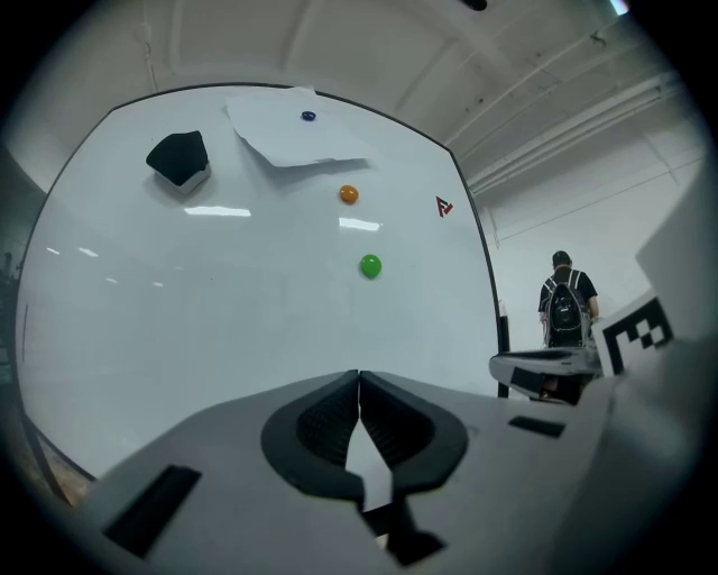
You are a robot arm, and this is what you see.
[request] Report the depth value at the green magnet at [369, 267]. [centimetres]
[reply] 22.4
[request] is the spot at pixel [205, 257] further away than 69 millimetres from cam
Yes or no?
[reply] yes
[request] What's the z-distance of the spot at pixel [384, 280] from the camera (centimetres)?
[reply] 23.9
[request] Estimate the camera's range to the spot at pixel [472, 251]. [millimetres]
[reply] 354
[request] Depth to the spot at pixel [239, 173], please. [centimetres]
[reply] 18.9
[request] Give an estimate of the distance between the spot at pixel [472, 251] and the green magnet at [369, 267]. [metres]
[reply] 0.292
